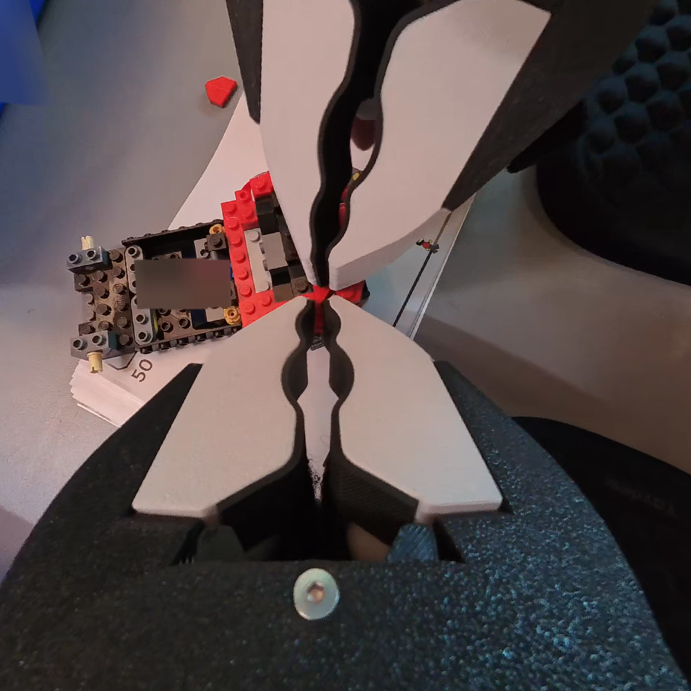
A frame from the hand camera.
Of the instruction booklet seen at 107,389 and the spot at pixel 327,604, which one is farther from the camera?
instruction booklet seen at 107,389
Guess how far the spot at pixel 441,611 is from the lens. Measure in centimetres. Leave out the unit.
5.1
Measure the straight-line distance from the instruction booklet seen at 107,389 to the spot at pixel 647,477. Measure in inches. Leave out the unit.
8.6
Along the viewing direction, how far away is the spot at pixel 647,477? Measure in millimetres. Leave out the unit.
149
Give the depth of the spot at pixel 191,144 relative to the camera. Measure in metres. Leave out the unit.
0.191
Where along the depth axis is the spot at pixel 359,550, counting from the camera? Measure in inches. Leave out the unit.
6.1
